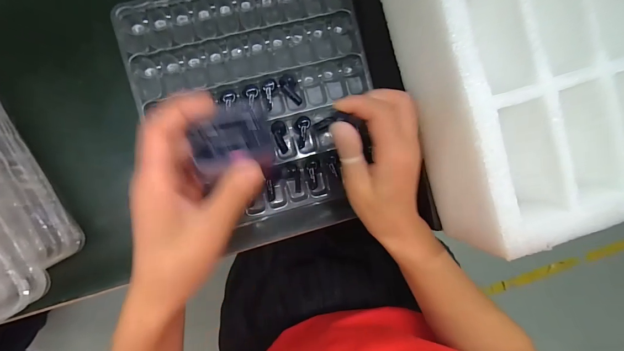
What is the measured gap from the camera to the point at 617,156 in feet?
0.784

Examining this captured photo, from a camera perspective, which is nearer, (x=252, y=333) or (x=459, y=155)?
(x=459, y=155)

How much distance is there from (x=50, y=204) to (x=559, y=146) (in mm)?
469

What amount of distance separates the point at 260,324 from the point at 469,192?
322mm

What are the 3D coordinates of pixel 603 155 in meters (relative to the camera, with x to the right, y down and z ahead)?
(0.221, -0.015, 0.239)

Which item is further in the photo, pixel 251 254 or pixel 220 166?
pixel 251 254

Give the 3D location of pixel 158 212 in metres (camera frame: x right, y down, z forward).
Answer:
(-0.100, 0.024, 0.205)

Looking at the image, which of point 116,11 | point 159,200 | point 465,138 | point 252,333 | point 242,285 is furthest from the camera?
point 242,285

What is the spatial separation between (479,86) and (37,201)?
41.0 centimetres

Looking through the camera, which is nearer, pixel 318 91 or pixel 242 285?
pixel 318 91

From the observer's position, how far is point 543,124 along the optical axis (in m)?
0.235

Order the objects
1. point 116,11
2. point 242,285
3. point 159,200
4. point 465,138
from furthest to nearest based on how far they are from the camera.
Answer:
point 242,285 > point 116,11 > point 465,138 > point 159,200

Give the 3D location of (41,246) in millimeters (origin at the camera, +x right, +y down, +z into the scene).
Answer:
(-252, 67, 293)

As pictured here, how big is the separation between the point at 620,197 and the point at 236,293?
0.442 metres

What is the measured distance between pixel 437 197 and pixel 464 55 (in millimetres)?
132

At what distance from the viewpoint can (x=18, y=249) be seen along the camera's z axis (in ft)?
0.882

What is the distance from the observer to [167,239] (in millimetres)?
207

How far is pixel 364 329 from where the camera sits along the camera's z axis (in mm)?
304

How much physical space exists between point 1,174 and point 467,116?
40.4cm

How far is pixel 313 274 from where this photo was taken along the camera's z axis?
1.451 feet

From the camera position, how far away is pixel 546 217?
0.790ft

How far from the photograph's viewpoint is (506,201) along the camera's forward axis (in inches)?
8.88

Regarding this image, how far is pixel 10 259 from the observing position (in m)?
0.259
